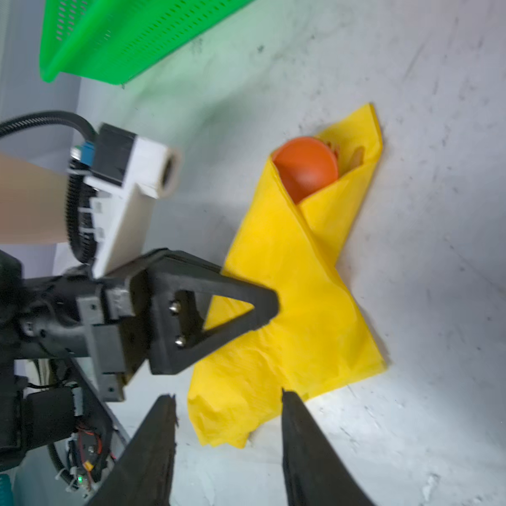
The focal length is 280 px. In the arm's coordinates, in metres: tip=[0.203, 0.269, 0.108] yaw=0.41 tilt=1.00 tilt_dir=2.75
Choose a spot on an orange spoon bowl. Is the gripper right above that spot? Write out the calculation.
Orange spoon bowl: at (306, 171)
Spot straight below the gripper: (340, 365)
Gap right in the picture ≈ -0.003 m
Gap up in the picture ≈ 0.101 m
Picture right, in the arm's axes = (cos(yaw), sin(yaw)) = (cos(0.41), sin(0.41)) = (0.917, 0.399)
Picture up, in the arm's axes = (-sin(yaw), cos(yaw)) = (-0.399, 0.917)
Move = gap right · picture right + gap up · picture up = -0.003 · (0.917, 0.399) + 0.101 · (-0.399, 0.917) = (-0.043, 0.091) m
Target = tip + move = (0.203, 0.269) + (-0.043, 0.091) = (0.160, 0.360) m
Length of the move = √((-0.043)² + 0.091²) = 0.101 m
Lined up (within 0.02 m)? 0.101 ≥ 0.02, so no
